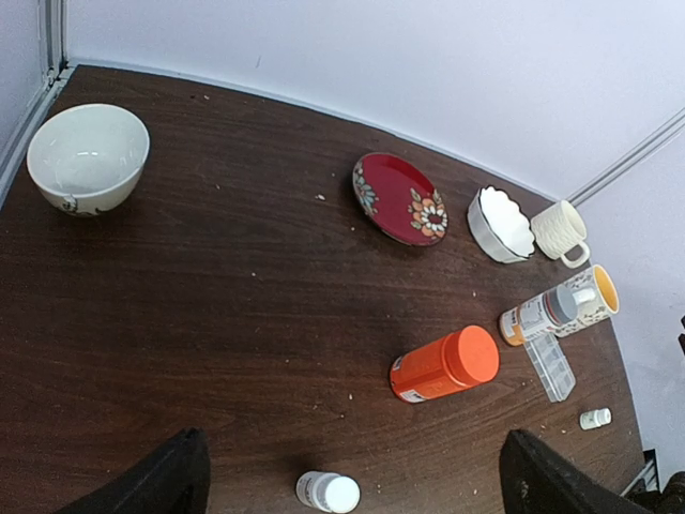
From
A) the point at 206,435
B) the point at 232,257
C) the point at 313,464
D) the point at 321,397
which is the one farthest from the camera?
the point at 232,257

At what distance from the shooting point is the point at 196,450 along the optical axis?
0.285ft

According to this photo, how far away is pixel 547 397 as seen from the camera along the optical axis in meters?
0.48

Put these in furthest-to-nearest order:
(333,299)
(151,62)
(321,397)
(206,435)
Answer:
1. (151,62)
2. (333,299)
3. (321,397)
4. (206,435)

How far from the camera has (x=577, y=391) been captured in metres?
0.52

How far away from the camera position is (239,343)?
309 mm

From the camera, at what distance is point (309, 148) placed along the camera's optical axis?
0.47 meters

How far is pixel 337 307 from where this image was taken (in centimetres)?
37.6

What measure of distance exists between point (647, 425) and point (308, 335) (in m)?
0.87

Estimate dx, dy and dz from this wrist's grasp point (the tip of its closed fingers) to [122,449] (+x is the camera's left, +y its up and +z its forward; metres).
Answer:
(0.180, -0.088, 0.125)

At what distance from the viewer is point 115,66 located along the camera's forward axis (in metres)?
0.39

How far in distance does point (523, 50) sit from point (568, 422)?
24.25 inches

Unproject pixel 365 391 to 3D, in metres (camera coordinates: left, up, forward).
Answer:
(-0.014, -0.123, 0.346)

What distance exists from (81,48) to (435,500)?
735 millimetres

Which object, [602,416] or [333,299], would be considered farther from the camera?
[602,416]

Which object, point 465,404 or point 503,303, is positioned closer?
point 465,404

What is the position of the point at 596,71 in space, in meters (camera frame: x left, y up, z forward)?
(-0.468, 0.376, 0.509)

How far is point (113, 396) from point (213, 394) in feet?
0.28

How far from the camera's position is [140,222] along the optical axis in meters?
0.31

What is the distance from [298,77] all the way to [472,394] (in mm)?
509

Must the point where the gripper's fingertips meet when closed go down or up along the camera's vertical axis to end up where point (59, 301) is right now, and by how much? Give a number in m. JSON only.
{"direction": "up", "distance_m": 0.024}

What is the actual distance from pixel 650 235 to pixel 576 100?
0.41m

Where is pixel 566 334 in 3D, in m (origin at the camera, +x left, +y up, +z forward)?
(-0.368, -0.114, 0.537)

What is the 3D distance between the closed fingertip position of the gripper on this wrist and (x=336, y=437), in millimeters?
240

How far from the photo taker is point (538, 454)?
0.07 m

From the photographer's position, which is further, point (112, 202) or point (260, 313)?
point (260, 313)

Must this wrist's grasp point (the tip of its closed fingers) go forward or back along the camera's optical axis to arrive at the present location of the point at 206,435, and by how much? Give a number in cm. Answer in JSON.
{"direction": "forward", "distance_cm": 16.4}
